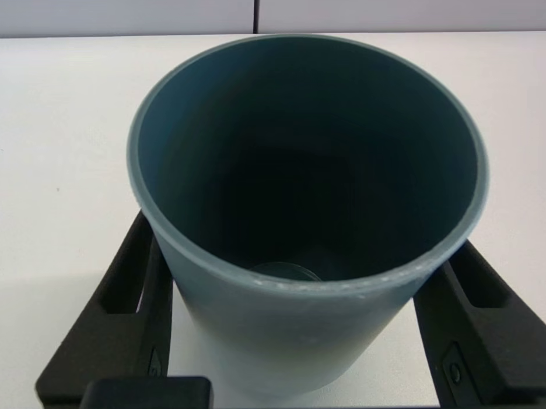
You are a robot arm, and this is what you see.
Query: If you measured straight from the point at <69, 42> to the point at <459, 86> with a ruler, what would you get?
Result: 33.1 cm
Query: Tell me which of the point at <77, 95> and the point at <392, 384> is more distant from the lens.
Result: the point at <77, 95>
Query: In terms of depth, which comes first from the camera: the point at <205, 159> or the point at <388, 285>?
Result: the point at <388, 285>
